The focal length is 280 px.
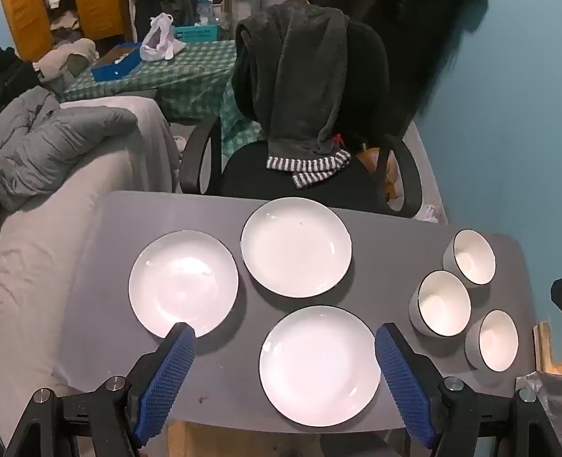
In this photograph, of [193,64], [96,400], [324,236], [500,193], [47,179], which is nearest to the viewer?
[96,400]

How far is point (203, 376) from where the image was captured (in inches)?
13.47

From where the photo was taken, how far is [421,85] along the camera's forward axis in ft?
2.927

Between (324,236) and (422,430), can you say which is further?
(324,236)

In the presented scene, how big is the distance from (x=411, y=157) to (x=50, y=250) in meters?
1.030

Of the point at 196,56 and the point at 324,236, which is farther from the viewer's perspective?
the point at 196,56

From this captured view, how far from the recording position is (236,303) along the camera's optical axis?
391 mm

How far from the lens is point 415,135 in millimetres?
1042

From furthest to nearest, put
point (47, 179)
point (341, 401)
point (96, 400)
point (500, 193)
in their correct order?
point (47, 179), point (500, 193), point (341, 401), point (96, 400)

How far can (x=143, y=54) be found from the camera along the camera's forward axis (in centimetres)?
116.0

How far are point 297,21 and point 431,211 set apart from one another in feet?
2.358

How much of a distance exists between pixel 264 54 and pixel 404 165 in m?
0.445

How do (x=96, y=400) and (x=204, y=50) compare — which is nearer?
(x=96, y=400)

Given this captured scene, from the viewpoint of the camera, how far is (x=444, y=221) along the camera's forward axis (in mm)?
851

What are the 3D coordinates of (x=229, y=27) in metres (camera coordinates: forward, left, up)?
(1.605, 0.364, 1.432)

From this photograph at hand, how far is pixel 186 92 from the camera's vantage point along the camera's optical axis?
1267mm

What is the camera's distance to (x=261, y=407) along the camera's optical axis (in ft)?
1.073

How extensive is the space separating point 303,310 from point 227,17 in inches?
77.86

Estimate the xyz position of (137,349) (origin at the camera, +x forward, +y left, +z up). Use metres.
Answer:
(0.347, 0.211, -0.174)

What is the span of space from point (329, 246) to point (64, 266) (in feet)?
2.268

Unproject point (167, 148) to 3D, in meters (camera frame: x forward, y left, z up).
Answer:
(1.113, 0.487, 0.350)

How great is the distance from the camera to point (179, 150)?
4.256ft

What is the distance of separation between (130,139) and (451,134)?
3.589 feet
